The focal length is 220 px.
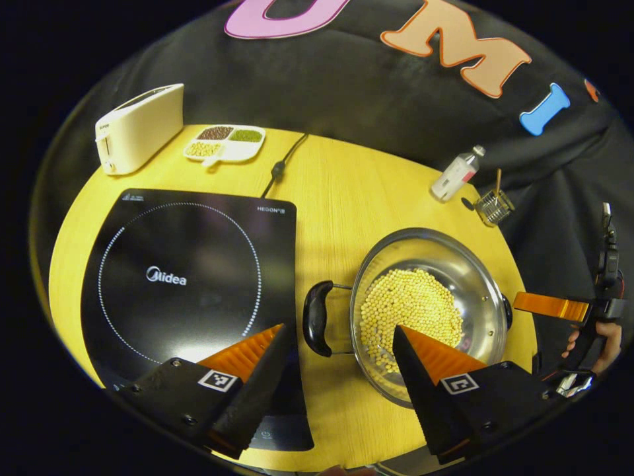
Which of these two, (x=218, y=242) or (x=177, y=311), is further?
(x=218, y=242)

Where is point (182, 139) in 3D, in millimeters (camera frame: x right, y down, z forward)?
(-322, -256, 367)

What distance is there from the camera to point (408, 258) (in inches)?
10.55

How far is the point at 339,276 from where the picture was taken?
0.884ft

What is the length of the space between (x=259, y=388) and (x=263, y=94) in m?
0.543

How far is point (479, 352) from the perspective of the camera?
0.187m

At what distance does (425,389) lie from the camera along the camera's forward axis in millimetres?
64

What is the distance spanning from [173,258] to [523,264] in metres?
1.150

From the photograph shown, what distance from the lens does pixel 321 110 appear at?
41.0 cm

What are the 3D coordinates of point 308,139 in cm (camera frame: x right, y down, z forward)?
(-2.7, -27.1, 46.3)

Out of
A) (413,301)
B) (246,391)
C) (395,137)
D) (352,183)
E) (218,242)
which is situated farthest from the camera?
(395,137)

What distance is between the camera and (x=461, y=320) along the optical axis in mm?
237

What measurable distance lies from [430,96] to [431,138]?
14.5cm

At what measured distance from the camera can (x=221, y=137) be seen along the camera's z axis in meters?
0.376

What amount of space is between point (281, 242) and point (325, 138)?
392mm

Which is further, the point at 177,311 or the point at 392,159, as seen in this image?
the point at 392,159

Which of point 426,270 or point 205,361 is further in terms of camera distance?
point 426,270

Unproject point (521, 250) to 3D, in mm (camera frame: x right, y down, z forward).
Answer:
(930, 61, 627)

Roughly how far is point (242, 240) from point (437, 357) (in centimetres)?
20.3

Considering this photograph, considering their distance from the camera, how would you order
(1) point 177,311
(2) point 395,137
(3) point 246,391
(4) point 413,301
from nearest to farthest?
(3) point 246,391 < (1) point 177,311 < (4) point 413,301 < (2) point 395,137

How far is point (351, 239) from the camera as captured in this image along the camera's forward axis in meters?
0.313

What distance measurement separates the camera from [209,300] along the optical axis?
0.164 meters

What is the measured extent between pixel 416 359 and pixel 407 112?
536 millimetres
